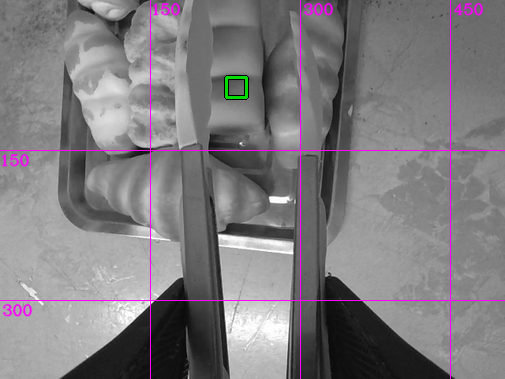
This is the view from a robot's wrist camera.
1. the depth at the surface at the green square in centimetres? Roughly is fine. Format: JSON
{"estimate_cm": 20}
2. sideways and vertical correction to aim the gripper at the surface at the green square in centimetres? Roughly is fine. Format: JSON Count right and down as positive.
{"right_cm": -1, "down_cm": -4}
